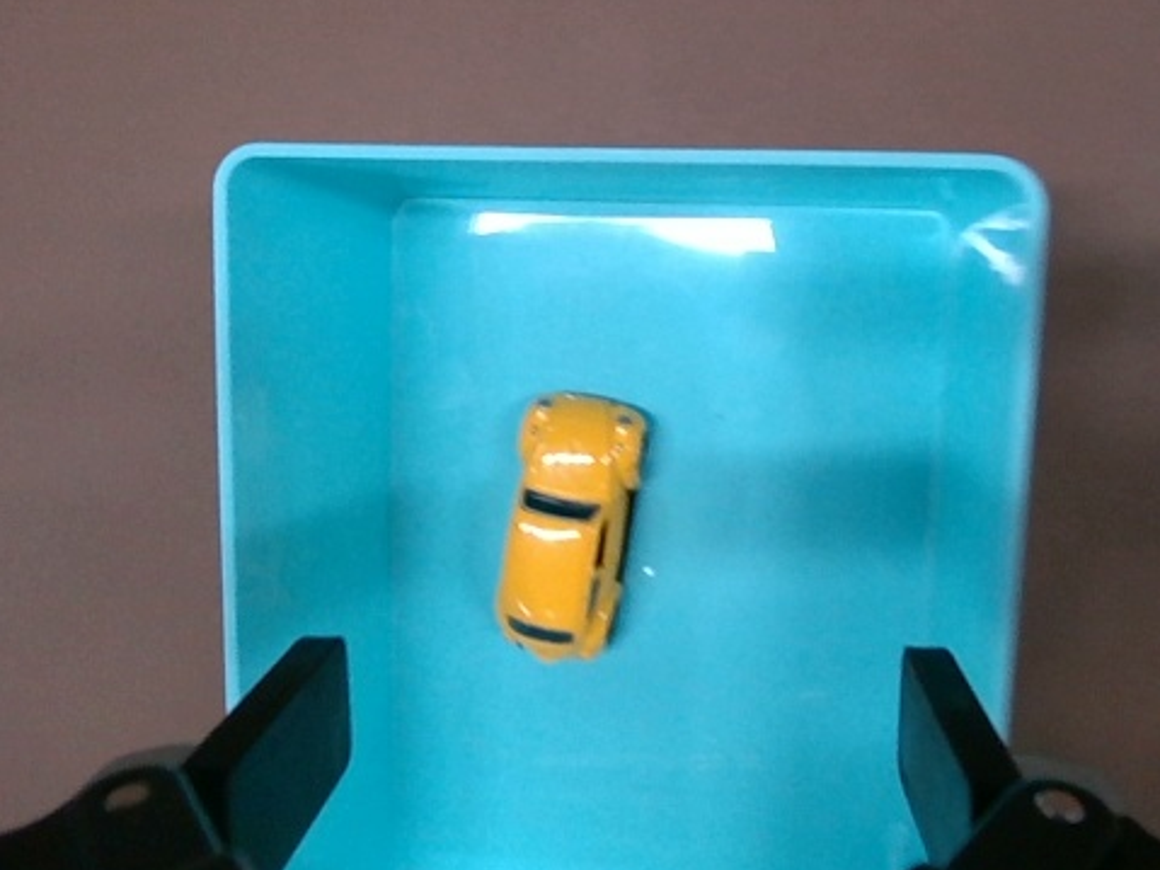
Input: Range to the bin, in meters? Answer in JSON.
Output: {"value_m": 0.331}
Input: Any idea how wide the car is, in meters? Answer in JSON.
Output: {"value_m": 0.046}
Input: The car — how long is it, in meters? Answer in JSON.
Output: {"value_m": 0.103}
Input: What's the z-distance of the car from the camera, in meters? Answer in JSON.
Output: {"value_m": 0.346}
